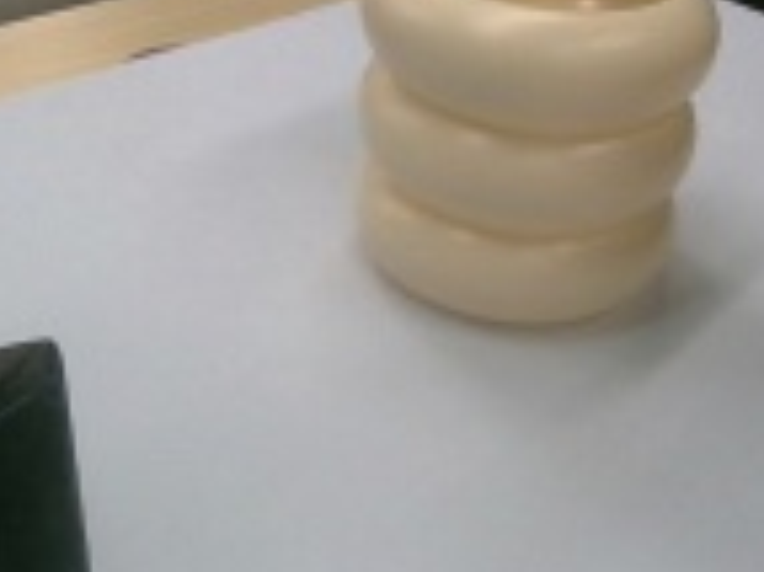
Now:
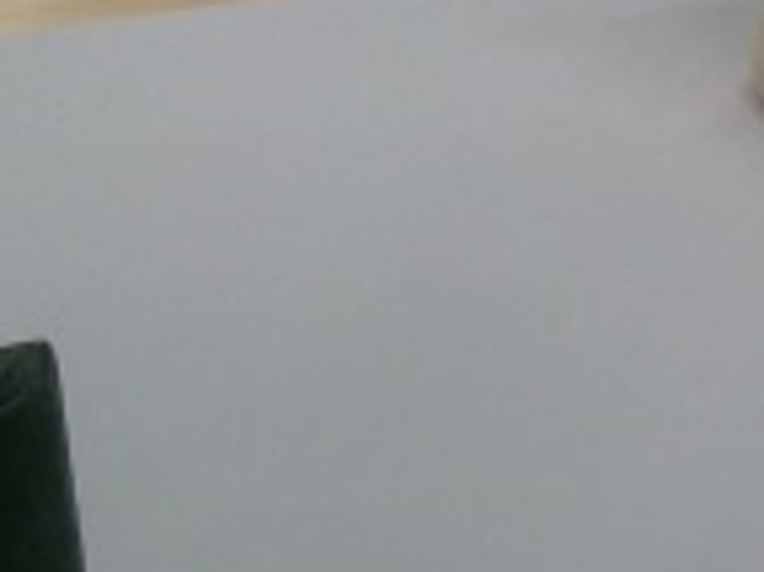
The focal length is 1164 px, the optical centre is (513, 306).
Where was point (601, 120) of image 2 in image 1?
[181, 306]
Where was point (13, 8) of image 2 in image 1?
out of view
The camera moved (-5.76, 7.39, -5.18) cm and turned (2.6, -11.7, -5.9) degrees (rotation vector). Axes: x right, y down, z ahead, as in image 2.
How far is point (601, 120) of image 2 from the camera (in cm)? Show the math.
Match in image 1: (181, 306)
Lens distortion: small
Without the rotation = (181, 306) rotated by (-2.6, 11.7, 5.9) degrees = (426, 337)
Parallax in y = 337 - 120 = 217 px
Pixels from centre = 337 - 306 = 31 px
Depth = (focal length × move down - pixels from centre × move ahead) / parallax = (1164 × 7.39 - 31 × (-5.18)) / 217 = (8601.96 - (-160.58)) / 217 = 8762.54 / 217 = 40.4 cm
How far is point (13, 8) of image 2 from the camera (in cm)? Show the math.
Match in image 1: out of view, so can't triangulate
Depth by eye ≈ 49.4 cm
